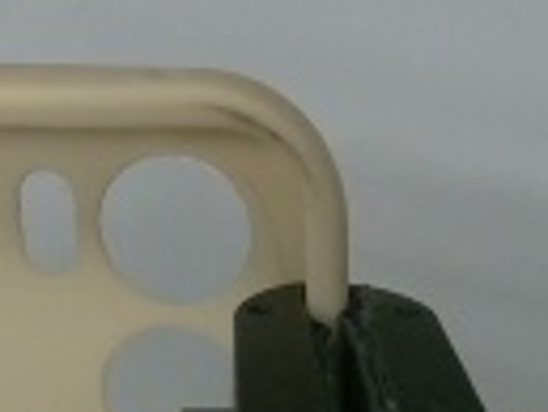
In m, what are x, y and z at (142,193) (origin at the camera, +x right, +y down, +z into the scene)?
(-0.040, -0.003, 0.281)

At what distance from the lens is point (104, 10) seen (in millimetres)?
313

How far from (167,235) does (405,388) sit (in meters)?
0.20

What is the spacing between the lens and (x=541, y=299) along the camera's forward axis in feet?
0.80

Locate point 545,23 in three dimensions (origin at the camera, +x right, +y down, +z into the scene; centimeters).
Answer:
(7.8, -5.2, 27.6)

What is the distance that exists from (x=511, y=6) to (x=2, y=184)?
219 millimetres

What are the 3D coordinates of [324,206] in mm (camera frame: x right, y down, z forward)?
(5, 0, 85)

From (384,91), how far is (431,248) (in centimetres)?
5.2

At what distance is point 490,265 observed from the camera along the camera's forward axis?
9.79 inches

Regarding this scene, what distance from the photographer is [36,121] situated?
85 millimetres

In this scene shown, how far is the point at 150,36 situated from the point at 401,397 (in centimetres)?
24.7

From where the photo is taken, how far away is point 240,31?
0.976 ft

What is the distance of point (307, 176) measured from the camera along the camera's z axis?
0.08 meters

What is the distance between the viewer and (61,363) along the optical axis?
0.10 m

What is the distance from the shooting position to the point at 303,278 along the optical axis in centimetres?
9.0

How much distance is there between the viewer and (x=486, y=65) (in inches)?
10.80
